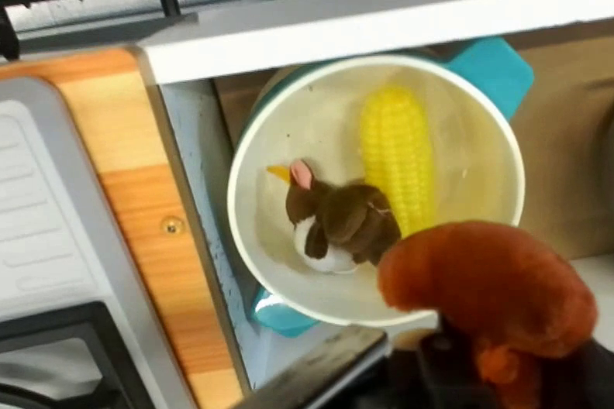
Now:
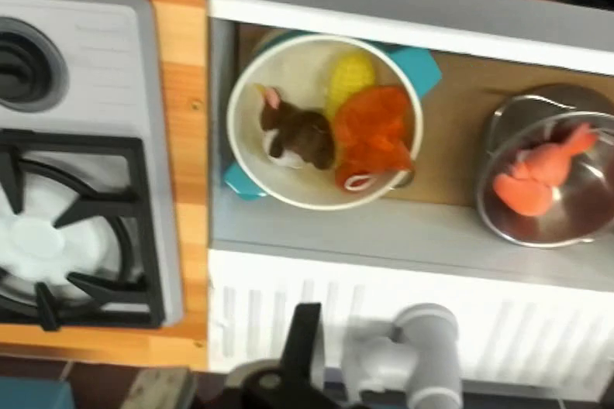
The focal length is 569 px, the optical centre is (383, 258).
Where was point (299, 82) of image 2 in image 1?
[323, 148]
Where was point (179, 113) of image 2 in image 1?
[150, 245]
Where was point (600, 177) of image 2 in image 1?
out of view
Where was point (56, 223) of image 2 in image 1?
out of view
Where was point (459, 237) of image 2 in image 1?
[607, 305]
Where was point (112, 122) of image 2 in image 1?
[49, 289]
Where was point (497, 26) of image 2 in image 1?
out of view
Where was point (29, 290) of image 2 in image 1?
out of view
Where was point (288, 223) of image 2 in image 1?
hidden
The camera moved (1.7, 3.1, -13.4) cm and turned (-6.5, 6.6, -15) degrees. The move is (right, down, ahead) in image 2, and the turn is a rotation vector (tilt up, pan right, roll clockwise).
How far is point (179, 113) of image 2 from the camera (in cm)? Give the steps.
Match in image 1: (150, 245)
Lens distortion: small
Corrected for the turn = (150, 245) rotated by (6.5, -6.6, 15) degrees = (87, 105)
Disparity in x = 87 - 179 = -92 px
Pixels from centre = 87 - 383 = -296 px
Depth = (focal length * move right - pixels from centre * move ahead) / disparity = (569 * 1.7 - (-296) * (-13.4)) / (-92) = (967.3 - 3966.4) / (-92) = -2999.1 / (-92) = 32.6 cm
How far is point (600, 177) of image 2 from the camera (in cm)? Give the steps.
Match in image 1: out of view, so can't triangulate
Depth by eye ~ 43.2 cm
